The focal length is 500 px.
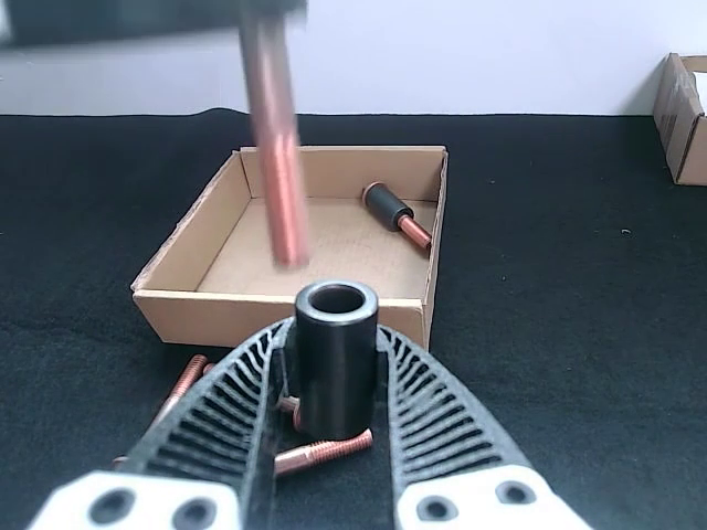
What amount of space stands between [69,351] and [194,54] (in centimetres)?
32.1

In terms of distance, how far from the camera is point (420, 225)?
1.150 ft

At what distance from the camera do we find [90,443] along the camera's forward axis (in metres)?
0.249

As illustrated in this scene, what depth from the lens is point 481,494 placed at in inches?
3.02

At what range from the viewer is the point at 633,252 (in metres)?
0.310

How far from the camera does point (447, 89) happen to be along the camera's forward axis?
46.4cm

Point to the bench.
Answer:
(551, 330)

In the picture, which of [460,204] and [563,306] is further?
[460,204]

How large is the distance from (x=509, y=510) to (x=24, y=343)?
32.5cm

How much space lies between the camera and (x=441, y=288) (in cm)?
30.9

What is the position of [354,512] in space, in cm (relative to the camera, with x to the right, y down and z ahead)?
(0.2, 10.8, 21.3)

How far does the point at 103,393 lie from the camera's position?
0.273 meters

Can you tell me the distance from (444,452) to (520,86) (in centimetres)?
42.6

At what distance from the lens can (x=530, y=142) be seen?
0.431 metres

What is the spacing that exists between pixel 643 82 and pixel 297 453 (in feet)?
1.336

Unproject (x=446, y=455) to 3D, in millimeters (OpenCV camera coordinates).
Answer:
(17, 34, 88)

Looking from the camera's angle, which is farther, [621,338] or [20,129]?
[20,129]

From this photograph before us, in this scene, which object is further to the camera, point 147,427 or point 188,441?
point 147,427

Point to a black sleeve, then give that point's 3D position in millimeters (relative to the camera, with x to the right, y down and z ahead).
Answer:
[335, 370], at (-3, 26, 115)

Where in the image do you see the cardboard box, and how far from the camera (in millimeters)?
(282, 301), 248 millimeters
